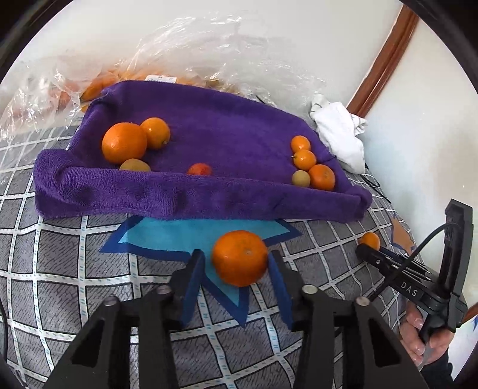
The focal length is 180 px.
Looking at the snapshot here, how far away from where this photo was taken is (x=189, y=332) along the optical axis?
3.68 inches

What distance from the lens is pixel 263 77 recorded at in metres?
0.321

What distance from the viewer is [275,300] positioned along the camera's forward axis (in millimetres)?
128

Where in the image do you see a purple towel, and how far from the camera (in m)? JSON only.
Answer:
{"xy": [209, 140], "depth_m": 0.212}

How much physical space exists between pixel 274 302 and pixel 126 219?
130mm

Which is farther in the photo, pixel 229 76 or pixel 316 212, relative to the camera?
pixel 229 76

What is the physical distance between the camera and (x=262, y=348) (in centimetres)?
10.0

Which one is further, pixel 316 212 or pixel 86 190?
pixel 316 212

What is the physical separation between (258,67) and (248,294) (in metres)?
0.408

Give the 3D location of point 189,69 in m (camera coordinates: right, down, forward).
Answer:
(-0.090, -0.262, 0.269)

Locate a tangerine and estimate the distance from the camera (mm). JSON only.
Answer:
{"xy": [240, 256], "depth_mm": 112}

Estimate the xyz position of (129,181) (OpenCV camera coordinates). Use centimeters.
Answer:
(-7.0, -1.7, 10.5)

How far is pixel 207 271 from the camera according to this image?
0.126m

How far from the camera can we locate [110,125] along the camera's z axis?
0.156 m

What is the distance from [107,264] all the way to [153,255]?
3.5 cm

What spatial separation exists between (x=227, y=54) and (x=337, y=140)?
29.0 cm

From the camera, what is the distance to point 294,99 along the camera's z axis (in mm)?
379

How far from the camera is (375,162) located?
0.498 m

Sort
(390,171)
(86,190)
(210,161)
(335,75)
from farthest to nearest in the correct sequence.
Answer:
(390,171)
(335,75)
(210,161)
(86,190)

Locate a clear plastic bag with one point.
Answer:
[167, 50]
